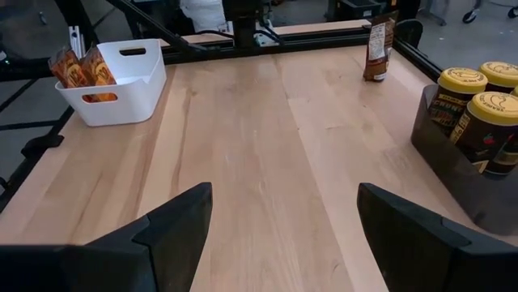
- How big is the gap between the gripper tips and the yellow-lidded jar near [463, 82]? [centimetres]
- about 31.8 cm
